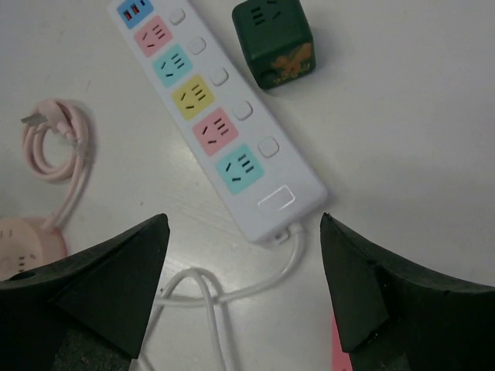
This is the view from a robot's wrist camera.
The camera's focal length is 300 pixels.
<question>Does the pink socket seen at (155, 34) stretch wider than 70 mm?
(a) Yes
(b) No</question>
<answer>(b) No</answer>
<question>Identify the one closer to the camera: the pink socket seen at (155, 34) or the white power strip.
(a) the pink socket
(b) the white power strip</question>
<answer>(b) the white power strip</answer>
